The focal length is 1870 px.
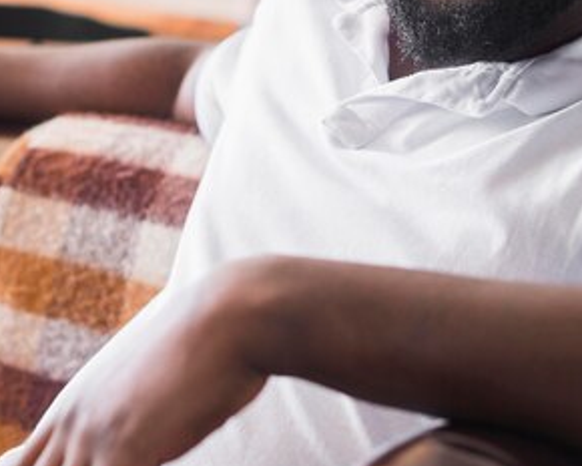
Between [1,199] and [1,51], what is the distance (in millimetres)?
210

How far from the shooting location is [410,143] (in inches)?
56.3

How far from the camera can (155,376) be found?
112 cm

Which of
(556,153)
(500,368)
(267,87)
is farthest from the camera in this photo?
(267,87)

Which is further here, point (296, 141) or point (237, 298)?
point (296, 141)

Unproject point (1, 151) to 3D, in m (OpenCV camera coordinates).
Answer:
(-0.29, -0.08, 1.87)

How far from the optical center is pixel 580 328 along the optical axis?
1070 millimetres

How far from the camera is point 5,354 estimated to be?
5.73 ft

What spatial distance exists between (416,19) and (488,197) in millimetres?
213

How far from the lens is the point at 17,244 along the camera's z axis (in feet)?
5.81

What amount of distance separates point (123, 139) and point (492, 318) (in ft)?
2.55

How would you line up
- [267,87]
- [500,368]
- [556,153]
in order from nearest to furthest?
1. [500,368]
2. [556,153]
3. [267,87]

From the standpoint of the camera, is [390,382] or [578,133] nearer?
[390,382]

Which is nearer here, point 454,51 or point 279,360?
point 279,360

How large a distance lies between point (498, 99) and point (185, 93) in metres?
0.50

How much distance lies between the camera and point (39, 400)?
68.0 inches

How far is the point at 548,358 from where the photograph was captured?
1066 millimetres

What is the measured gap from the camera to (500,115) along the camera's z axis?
1.41 meters

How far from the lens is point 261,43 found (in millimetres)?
1650

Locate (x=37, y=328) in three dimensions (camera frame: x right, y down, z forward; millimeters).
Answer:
(-237, 89, 1747)

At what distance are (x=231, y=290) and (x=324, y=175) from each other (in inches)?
13.3

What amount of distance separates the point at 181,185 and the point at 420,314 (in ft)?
2.15

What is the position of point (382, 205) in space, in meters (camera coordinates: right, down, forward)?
(0.07, -0.02, 1.38)
